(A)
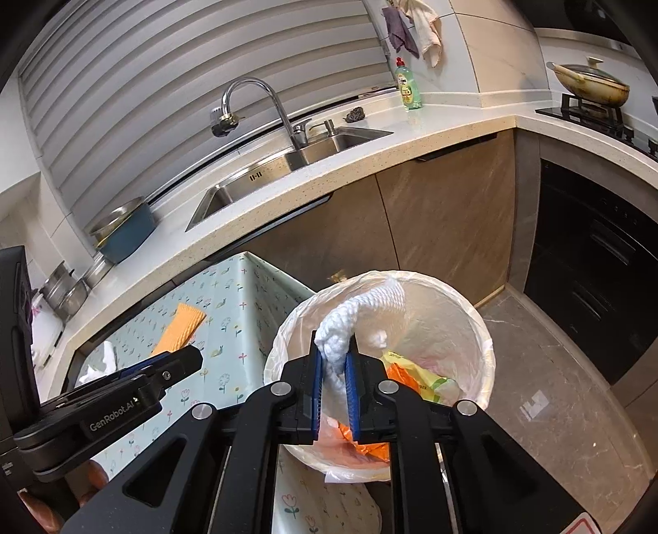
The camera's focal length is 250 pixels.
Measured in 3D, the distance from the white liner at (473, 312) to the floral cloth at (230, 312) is 316 mm.
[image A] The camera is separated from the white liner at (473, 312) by 234 mm.
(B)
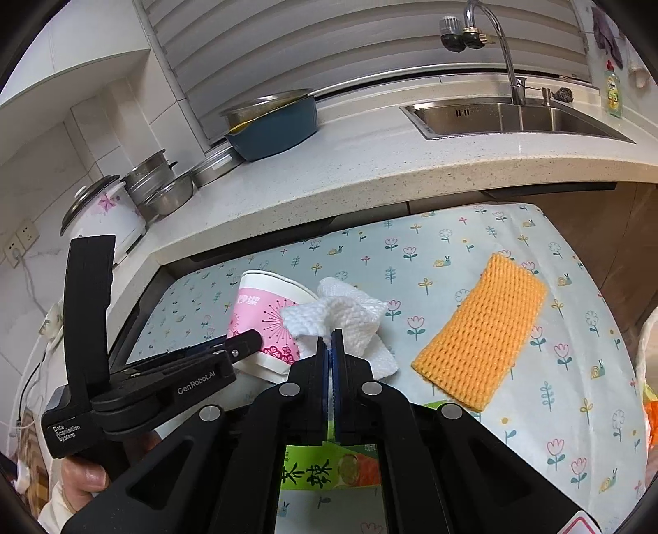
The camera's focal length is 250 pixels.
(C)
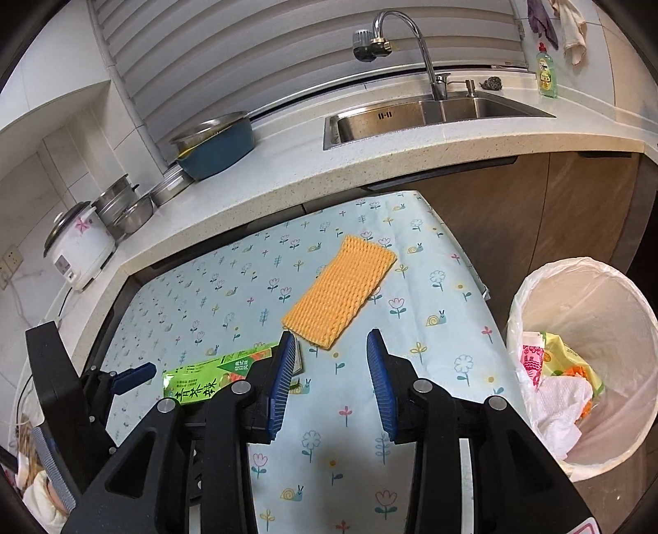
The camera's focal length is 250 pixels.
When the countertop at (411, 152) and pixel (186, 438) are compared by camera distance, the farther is the countertop at (411, 152).
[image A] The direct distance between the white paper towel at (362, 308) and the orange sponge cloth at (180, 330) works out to 332 mm.
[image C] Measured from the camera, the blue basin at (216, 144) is 598 mm away.
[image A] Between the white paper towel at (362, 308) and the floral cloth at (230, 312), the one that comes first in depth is the white paper towel.
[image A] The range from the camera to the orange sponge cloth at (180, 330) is 340 mm.
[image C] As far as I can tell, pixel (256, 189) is 414 mm from the camera.
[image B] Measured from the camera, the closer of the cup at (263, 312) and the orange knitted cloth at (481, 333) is the orange knitted cloth.
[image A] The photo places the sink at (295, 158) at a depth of 853 mm.
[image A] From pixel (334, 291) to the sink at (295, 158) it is 700 mm.
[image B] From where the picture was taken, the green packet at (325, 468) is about 130 mm away.
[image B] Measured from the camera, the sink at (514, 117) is 503 mm away.
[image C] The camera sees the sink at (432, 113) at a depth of 661 mm.
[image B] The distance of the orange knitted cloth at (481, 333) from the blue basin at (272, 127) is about 602 mm.
